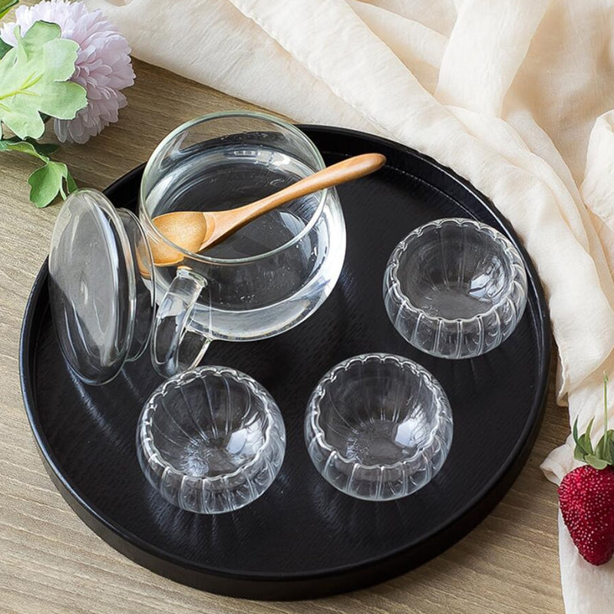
Query: Whats the length of the glass lid
[inches] Number only.
Result: 3.8
Query: Is the ribbed glass cup at (378, 426)'s width bigger than 1 inch?
Result: Yes
Query: Could you tell me the width of the black round tray at (292, 364) in inches? Number only.
Result: 10.1
Query: From the camera, how far is the ribbed glass cup at (378, 426) in inches? Number only.
Result: 32.2
Query: Estimate depth: the black round tray at (292, 364). [inches] Number only.
Result: 32.6
Query: How far does the black round tray at (292, 364) sit from the ribbed glass cup at (378, 426) in inches? Number only.
Result: 2.2
